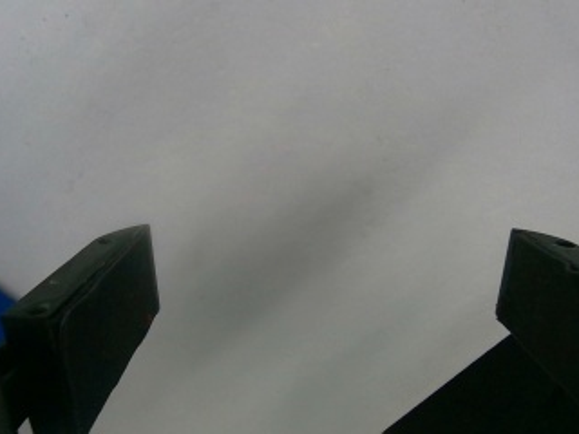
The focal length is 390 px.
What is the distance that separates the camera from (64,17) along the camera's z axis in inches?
5.07

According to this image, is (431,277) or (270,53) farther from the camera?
(431,277)

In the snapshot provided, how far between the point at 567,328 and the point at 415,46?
4.03 inches

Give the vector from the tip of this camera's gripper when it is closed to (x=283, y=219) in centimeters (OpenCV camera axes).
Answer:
(-1.1, -0.7, 3.6)

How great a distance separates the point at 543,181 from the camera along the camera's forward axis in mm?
151

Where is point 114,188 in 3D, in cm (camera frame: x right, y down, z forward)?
(-6.4, -1.0, 14.4)

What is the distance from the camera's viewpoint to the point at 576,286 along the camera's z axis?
70 millimetres

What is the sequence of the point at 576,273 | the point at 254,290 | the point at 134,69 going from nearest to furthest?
the point at 576,273 < the point at 134,69 < the point at 254,290

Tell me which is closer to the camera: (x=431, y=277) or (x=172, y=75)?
(x=172, y=75)

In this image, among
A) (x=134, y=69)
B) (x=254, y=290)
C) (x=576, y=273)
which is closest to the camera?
(x=576, y=273)

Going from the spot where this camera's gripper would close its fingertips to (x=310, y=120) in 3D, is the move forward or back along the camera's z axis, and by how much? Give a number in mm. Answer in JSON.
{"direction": "forward", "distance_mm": 27}

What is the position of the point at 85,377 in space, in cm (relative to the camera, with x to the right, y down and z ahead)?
(-3.4, 2.7, 6.5)

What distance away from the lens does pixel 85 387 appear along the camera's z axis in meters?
0.065

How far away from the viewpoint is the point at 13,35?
0.129m

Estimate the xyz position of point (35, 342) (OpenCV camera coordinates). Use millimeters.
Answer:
(-38, 19, 58)

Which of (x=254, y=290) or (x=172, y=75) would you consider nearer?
(x=172, y=75)

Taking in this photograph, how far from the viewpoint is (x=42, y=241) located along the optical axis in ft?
0.483

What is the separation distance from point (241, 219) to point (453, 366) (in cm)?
11.2

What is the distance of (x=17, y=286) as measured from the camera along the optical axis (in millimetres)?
151

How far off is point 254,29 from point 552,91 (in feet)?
0.359

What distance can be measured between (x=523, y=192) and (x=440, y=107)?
4.8cm

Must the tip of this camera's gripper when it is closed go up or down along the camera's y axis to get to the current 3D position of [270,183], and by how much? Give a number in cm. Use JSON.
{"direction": "up", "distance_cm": 2.0}

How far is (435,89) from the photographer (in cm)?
14.0

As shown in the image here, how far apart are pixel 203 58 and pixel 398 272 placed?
0.355ft

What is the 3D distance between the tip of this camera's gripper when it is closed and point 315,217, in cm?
3.7

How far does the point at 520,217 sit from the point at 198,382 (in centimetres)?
14.7

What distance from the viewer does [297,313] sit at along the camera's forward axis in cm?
16.0
